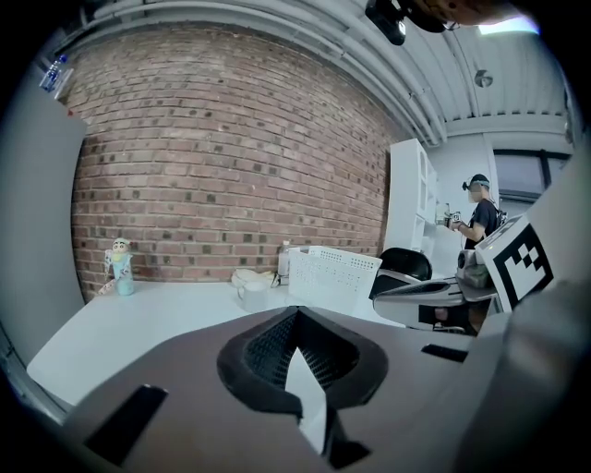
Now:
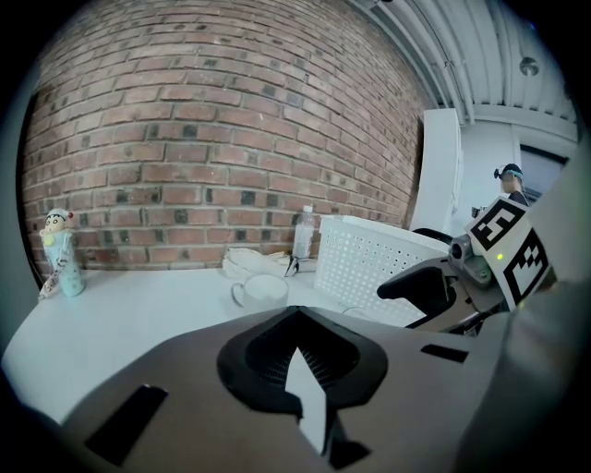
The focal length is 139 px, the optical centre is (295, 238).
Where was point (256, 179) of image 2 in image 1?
[252, 226]
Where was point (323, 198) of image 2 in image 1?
[298, 234]
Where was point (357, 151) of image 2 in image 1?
[323, 197]
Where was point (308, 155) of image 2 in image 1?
[285, 208]
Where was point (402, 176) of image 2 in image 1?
[370, 207]
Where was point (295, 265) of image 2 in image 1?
[278, 280]
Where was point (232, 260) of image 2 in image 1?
[238, 276]
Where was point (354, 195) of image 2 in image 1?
[323, 229]
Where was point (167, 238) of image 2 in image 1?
[196, 262]
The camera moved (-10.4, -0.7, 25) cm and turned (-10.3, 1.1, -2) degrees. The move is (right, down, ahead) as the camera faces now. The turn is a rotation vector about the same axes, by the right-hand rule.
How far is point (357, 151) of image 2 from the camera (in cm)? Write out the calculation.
In image 1: (323, 197)
Lens distortion: too large to triangulate
Depth ≈ 52.2 cm
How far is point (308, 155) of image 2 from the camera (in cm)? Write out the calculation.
In image 1: (285, 208)
Lens distortion: too large to triangulate
Depth ≈ 43.7 cm
